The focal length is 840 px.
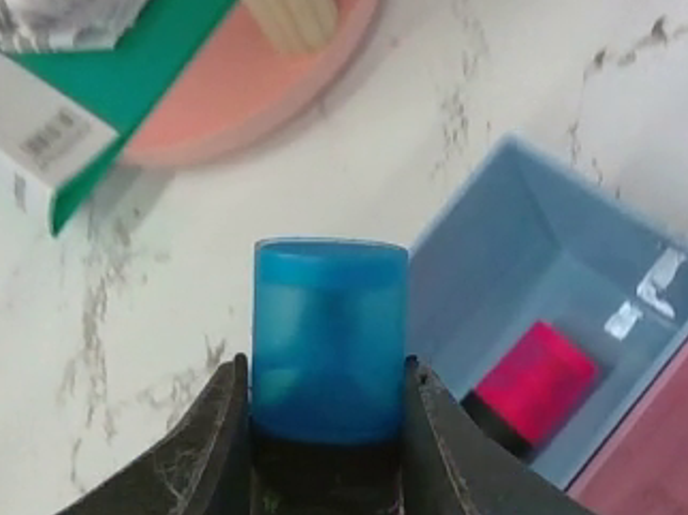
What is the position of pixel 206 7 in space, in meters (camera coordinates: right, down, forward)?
(-0.056, -0.102, 0.342)

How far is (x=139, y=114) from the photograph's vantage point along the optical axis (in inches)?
13.16

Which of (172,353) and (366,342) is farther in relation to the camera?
(172,353)

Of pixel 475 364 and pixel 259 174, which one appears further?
pixel 259 174

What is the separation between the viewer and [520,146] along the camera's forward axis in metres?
0.24

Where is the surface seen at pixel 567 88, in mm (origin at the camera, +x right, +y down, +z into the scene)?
(85, -64, 318)

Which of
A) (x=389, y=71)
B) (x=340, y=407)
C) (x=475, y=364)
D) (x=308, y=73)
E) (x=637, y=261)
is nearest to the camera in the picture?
(x=340, y=407)

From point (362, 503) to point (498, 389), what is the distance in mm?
138

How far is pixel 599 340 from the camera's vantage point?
282 millimetres

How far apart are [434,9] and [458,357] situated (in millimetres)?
148

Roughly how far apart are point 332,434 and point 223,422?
27 mm

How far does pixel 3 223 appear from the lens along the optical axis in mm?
379

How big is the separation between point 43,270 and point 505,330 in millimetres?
201

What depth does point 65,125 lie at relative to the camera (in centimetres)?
33.8

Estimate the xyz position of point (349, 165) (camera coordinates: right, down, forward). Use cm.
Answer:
(0.2, -3.7, 33.6)

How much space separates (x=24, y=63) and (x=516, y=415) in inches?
9.89

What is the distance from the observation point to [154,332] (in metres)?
0.34

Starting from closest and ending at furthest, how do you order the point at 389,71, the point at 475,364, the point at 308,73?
the point at 475,364 < the point at 308,73 < the point at 389,71

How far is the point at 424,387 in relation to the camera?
0.13 meters

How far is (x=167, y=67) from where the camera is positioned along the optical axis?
338mm

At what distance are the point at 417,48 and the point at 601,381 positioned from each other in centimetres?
15.4

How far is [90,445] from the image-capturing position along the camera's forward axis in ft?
1.08

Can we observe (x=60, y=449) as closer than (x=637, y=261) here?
No
